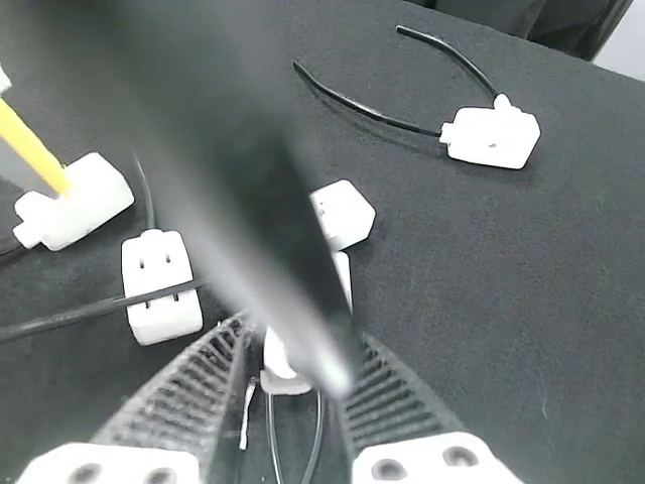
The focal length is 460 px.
Query: If the arm on the image's right takes whichever of the two is further right, which does it take, the white plug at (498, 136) or the white plastic socket block at (155, 262)?
Result: The white plug
Query: If this photo were flipped left-to-right, would the white plug be to the left or right of the white plastic socket block at (155, 262)?
Result: Left
Query: In pixel coordinates with the origin at the top-left and y increasing downward, which has the smaller y value: the white plug or the white plastic socket block at (155, 262)?
Result: The white plug
